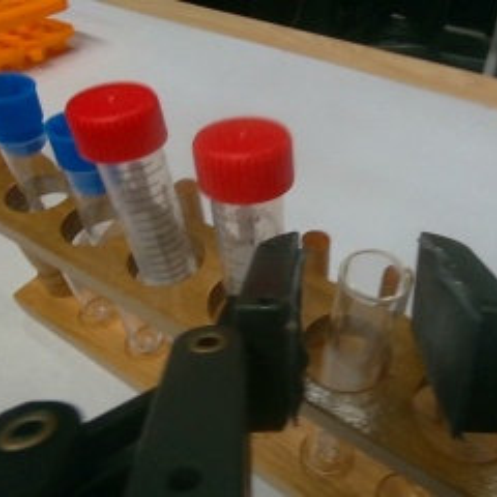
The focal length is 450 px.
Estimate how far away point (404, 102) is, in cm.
36.5
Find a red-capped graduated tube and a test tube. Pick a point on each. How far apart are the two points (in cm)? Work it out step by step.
Red-capped graduated tube: at (243, 148), depth ≈ 8.9 cm
Test tube: at (114, 110), depth ≈ 9.8 cm
Gap in the image plane ≈ 3.2 cm
Depth gap = 9.8 − 8.9 = 0.9 cm
Total distance = √(gap in the image plane² + depth gap²) = √(3.2² + 0.9²) = 3.3 cm
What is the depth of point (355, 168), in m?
0.304
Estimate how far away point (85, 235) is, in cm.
13.7
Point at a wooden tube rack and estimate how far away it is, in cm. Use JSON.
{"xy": [398, 435], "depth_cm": 8.2}
